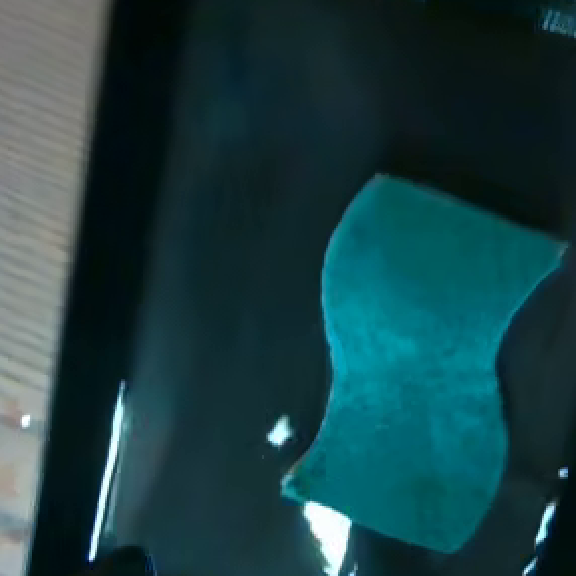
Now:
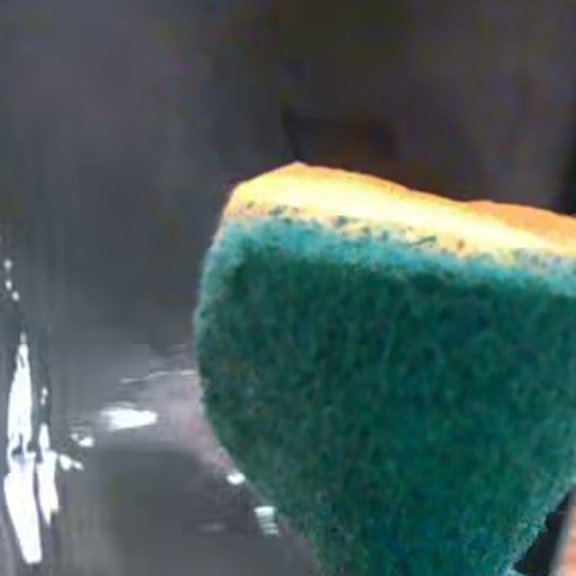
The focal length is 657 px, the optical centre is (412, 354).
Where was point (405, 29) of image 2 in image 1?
[537, 101]
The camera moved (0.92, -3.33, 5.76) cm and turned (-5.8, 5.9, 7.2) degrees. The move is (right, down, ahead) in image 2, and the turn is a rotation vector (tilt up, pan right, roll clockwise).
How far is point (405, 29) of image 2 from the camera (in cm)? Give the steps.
Match in image 1: (537, 101)
Lens distortion: small
Without the rotation = (537, 101) rotated by (5.8, -5.9, -7.2) degrees = (434, 15)
Parallax in x = 434 − 405 = 29 px
Pixels from centre = 434 − 412 = 22 px
Depth = (focal length × move right − pixels from centre × move ahead) / parallax = (657 × 0.92 − 22 × 5.76) / 29 = (604.44 − 126.72) / 29 = 477.72 / 29 = 16.5 cm
